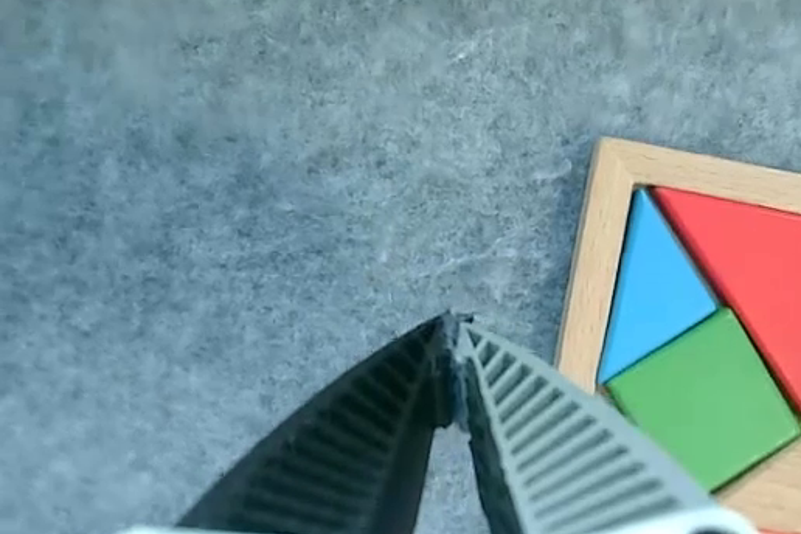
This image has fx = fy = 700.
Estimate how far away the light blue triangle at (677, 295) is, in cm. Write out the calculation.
Physical size ≈ 2.5 cm
Endpoints: (617, 284), (717, 303)
Size in pixels = √((717 - 617)² + (303 - 284)²) = 102 px
Depth = focal length · physical size / size in pixels = 700 · 2.5 / 102 = 17.2 cm
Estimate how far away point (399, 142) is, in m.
0.18
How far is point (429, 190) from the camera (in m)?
0.18
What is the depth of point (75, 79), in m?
0.17
